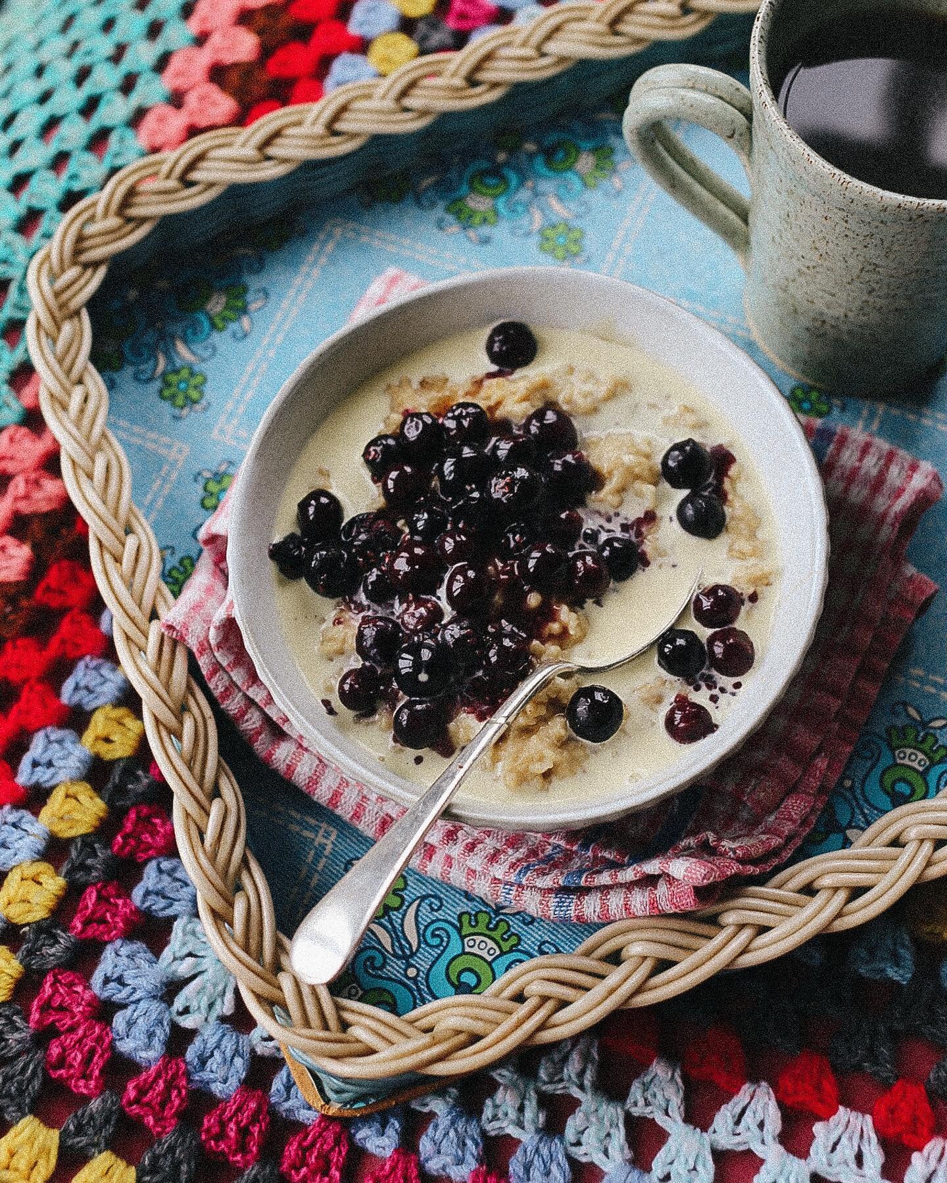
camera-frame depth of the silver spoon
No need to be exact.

500 millimeters

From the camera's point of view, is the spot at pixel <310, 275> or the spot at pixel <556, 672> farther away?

the spot at pixel <310, 275>

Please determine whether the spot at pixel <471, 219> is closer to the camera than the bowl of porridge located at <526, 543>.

nope

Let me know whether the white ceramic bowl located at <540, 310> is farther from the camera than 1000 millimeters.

nope

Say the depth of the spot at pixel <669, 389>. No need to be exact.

570 millimeters

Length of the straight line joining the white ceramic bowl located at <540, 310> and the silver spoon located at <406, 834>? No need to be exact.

173 millimeters

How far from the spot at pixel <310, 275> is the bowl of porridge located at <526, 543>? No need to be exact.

154 millimeters

